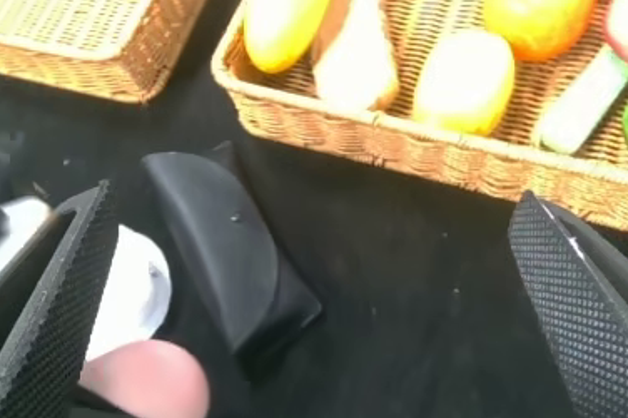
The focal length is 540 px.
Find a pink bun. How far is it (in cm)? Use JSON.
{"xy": [149, 377], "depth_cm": 29.5}
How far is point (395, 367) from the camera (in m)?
0.353
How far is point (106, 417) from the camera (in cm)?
28.4
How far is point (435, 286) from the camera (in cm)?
36.6
